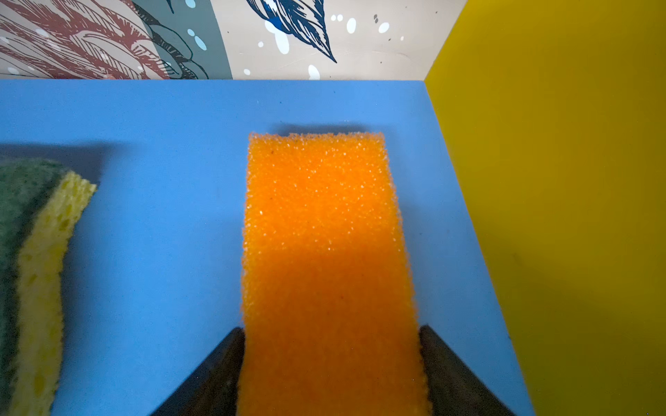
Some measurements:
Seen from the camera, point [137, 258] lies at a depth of 4.2 inches.
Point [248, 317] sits 3.4 inches from the camera.
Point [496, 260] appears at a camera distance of 4.6 inches.
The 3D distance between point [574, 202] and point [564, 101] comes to 1.3 inches.
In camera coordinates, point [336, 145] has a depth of 4.8 inches.
